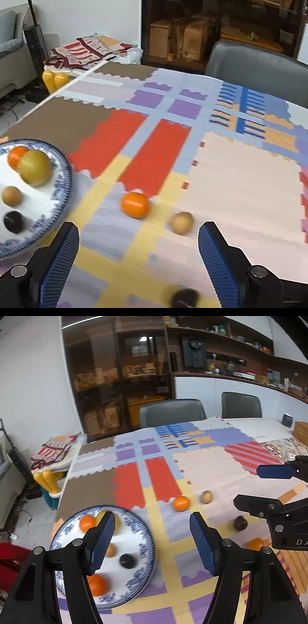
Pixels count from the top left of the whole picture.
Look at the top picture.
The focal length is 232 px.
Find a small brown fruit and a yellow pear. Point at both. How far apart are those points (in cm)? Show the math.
Small brown fruit: at (181, 223), depth ≈ 24.8 cm
Yellow pear: at (33, 166), depth ≈ 28.0 cm
Gap in the image plane ≈ 19.5 cm
Depth gap = 28.0 - 24.8 = 3.2 cm
Distance = √(gap in the image plane² + depth gap²) = √(19.5² + 3.2²) = 19.8 cm
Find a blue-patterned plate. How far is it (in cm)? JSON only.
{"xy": [60, 201], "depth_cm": 27.8}
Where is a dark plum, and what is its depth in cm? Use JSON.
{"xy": [13, 222], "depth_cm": 24.1}
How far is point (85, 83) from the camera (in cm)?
54.7
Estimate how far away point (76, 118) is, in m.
0.431
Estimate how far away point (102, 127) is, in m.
0.410
